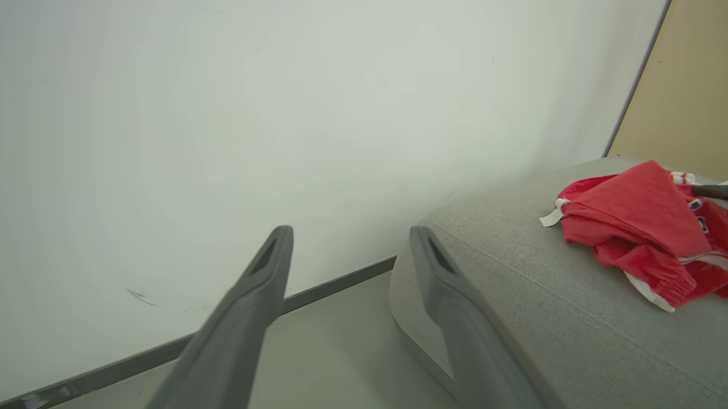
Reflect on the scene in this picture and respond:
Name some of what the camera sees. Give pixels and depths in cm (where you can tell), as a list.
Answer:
- seat (546, 304): 37.6 cm
- tan panel (696, 74)
- clothing (630, 219): 35.2 cm

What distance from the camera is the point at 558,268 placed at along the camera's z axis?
1.301 feet

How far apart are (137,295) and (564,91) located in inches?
57.74

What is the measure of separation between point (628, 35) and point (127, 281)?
1982 millimetres

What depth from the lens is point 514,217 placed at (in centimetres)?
50.2

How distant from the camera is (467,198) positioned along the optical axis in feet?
1.989

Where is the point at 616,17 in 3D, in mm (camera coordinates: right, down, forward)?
(987, -735, 1132)

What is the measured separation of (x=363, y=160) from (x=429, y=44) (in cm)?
30.0

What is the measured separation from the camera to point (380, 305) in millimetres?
812

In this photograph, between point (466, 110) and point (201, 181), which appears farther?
point (466, 110)

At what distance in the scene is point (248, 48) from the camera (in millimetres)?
479

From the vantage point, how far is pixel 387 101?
0.684m

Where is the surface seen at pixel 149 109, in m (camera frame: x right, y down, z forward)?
(-0.323, -0.144, 0.432)

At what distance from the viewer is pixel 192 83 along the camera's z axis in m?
0.453

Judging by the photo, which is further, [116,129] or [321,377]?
[321,377]

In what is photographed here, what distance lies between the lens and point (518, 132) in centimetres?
106.2

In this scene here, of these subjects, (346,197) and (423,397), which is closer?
(423,397)

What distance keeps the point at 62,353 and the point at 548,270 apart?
80.8cm
